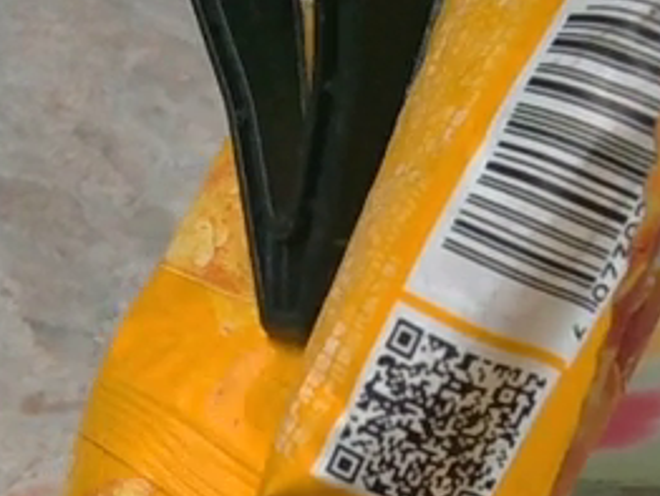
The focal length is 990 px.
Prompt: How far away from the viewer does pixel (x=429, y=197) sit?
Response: 8.1 cm

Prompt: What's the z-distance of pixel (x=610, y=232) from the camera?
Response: 7.4 cm

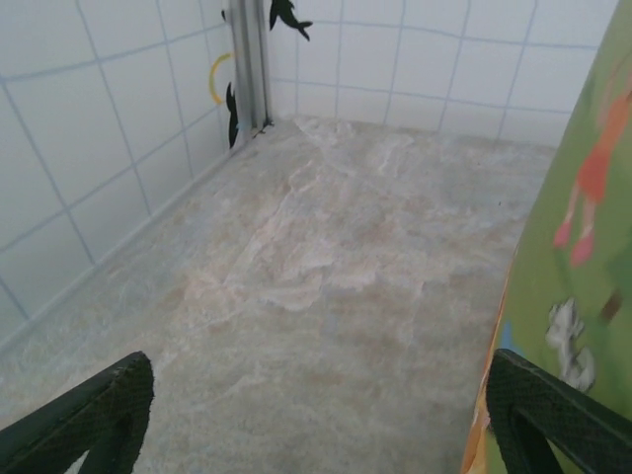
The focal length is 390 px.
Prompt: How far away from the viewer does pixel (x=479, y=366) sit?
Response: 22.7 cm

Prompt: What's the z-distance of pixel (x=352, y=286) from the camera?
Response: 28.1 cm

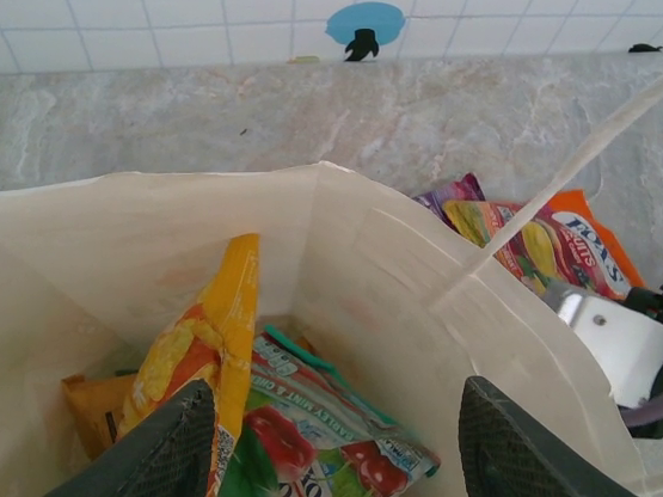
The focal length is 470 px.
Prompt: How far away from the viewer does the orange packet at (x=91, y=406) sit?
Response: 25.0 cm

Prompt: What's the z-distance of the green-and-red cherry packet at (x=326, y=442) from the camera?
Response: 22.3 cm

